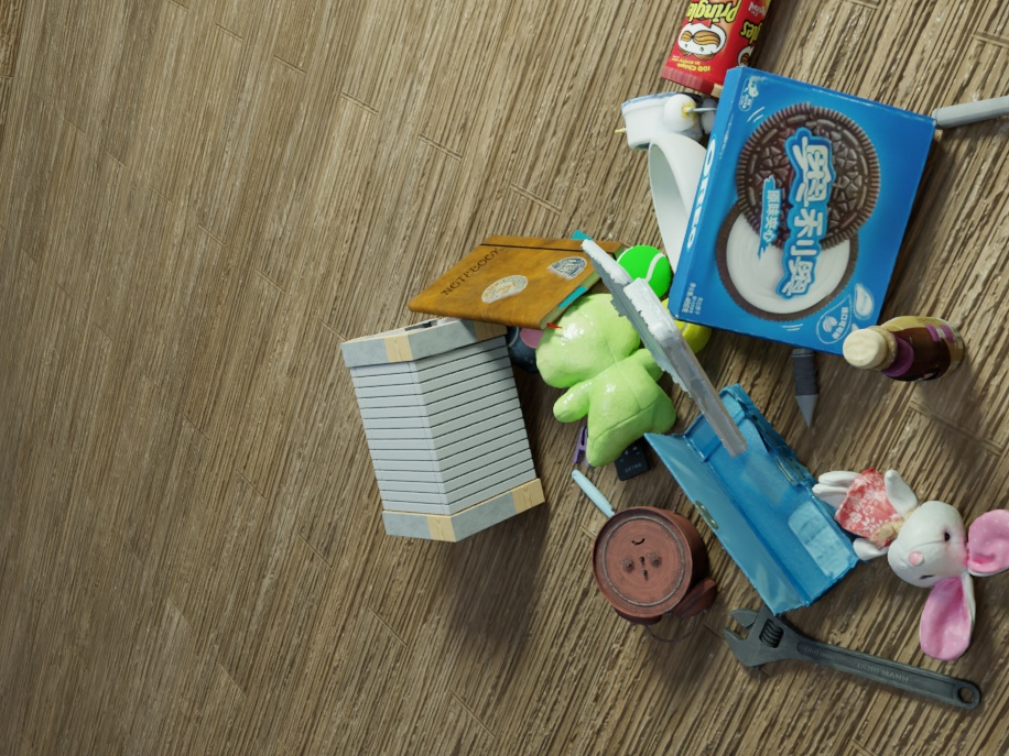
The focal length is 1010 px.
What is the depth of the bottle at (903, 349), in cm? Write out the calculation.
Opposite edges: (842, 347), (964, 347)
Actual size ~ 10.8 cm
Size in pixels = 964 - 842 = 122 px
Depth = focal length * actual size / size in pixels = 1010 * 10.8 / 122 = 89.4 cm
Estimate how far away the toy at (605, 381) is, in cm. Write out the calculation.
Opposite edges: (577, 299), (666, 432)
Actual size ~ 17.8 cm
Size in pixels = sqrt((666 - 577)**2 + (432 - 299)**2) = 160 px
Depth = focal length * actual size / size in pixels = 1010 * 17.8 / 160 = 112.4 cm
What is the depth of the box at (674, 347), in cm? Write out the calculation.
Opposite edges: (587, 238), (745, 451)
Actual size ~ 25.9 cm
Size in pixels = sqrt((745 - 587)**2 + (451 - 238)**2) = 265 px
Depth = focal length * actual size / size in pixels = 1010 * 25.9 / 265 = 98.7 cm
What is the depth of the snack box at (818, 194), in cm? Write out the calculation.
Opposite edges: (831, 90), (765, 339)
Actual size ~ 24.3 cm
Size in pixels = sqrt((831 - 765)**2 + (339 - 90)**2) = 258 px
Depth = focal length * actual size / size in pixels = 1010 * 24.3 / 258 = 95.1 cm
